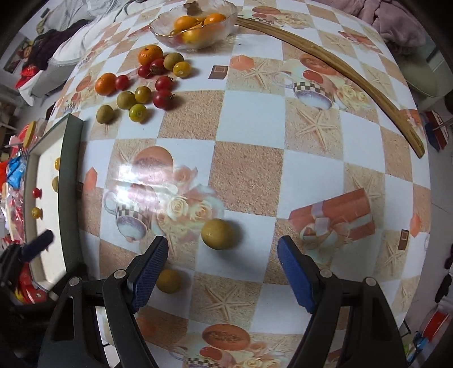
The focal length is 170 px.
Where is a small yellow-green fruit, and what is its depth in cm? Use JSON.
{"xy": [218, 233], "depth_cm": 13.7}
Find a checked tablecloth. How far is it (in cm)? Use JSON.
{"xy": [249, 170], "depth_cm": 15.7}
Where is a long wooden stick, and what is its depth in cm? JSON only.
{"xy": [334, 65], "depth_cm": 14.5}
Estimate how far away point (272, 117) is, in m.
0.158
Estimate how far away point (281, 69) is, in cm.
16.2
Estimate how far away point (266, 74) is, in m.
0.164
